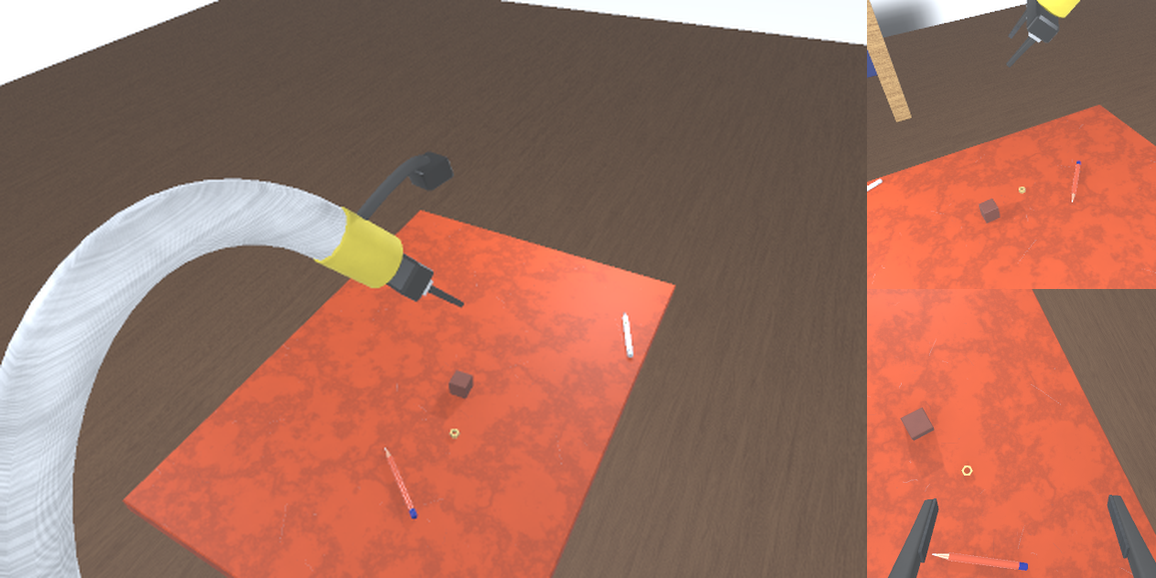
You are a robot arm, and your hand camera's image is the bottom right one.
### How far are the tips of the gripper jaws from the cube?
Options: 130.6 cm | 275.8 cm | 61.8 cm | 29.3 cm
29.3 cm

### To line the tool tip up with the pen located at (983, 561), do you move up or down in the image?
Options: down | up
down

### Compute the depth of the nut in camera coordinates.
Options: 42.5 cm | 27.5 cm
42.5 cm

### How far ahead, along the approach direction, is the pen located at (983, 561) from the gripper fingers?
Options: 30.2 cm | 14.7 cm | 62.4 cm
14.7 cm

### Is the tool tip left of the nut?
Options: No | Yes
No

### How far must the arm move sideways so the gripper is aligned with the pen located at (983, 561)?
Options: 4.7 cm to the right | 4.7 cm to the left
4.7 cm to the left

